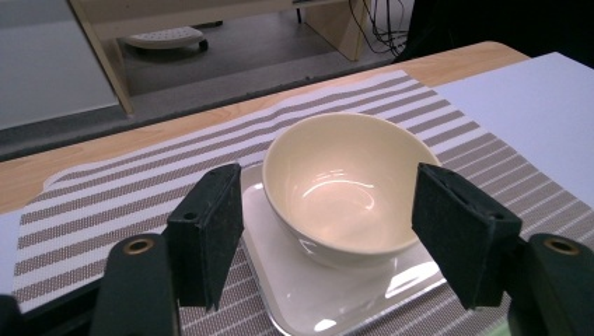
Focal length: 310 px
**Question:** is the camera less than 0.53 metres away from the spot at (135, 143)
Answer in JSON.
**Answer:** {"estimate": true}

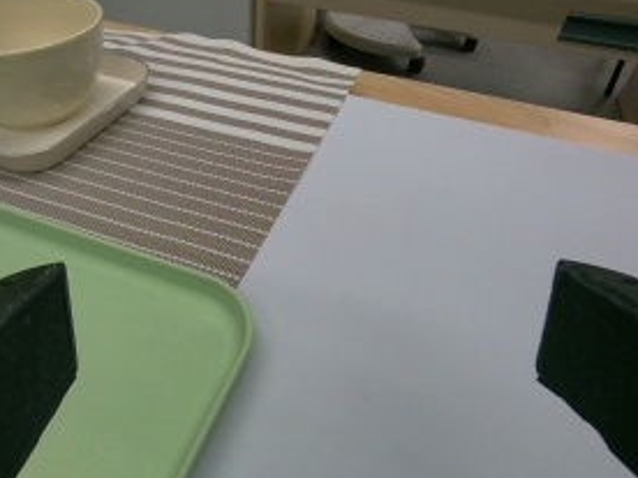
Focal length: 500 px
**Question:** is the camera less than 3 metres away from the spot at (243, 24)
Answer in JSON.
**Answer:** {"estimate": true}

